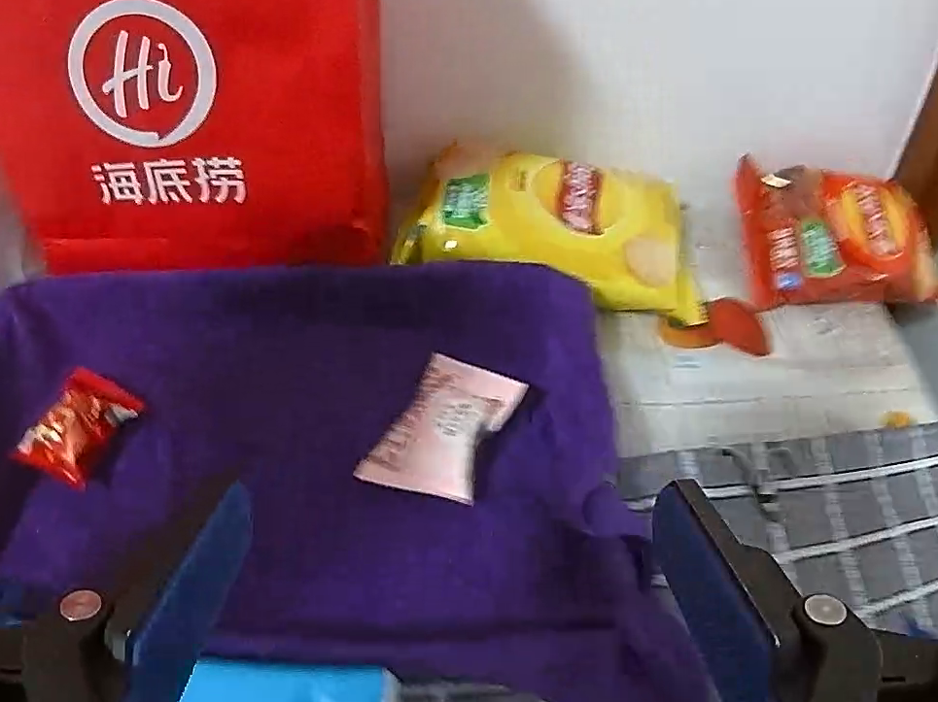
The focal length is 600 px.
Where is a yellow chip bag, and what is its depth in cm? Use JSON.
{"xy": [559, 229], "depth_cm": 35.3}
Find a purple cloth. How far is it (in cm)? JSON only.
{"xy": [296, 520], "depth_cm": 25.5}
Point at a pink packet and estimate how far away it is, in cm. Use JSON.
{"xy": [442, 438], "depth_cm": 27.0}
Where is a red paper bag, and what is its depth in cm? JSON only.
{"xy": [170, 54], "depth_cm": 24.0}
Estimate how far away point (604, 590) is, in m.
0.208
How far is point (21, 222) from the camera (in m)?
0.326
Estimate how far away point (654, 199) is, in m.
0.381
